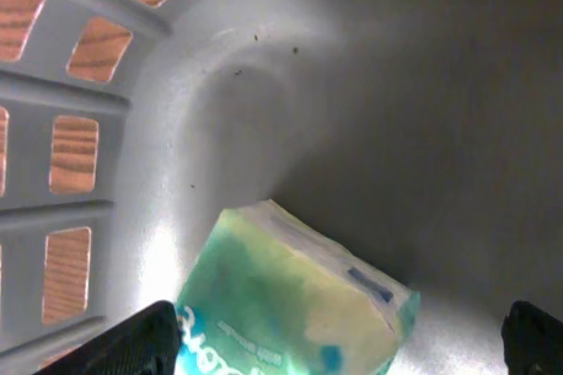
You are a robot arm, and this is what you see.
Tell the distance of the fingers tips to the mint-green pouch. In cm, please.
1.2 centimeters
